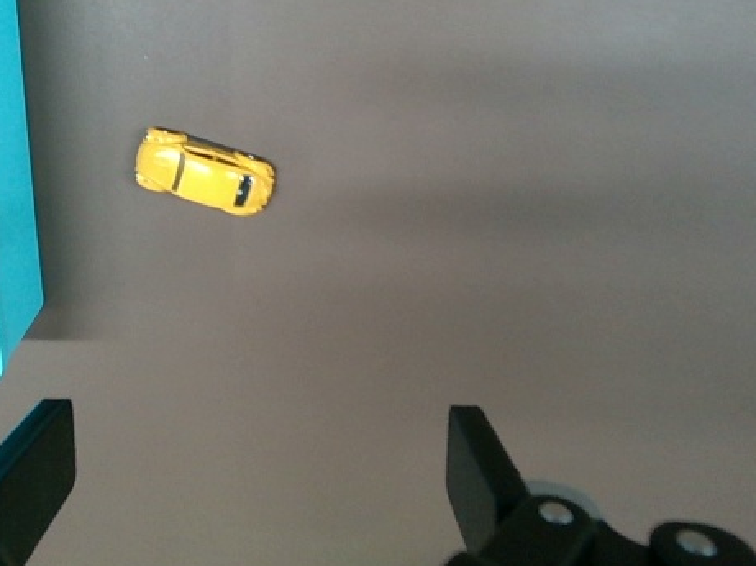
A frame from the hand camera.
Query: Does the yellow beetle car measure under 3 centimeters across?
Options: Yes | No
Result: No
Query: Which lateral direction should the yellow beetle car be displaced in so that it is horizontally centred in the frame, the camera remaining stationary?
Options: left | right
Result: right
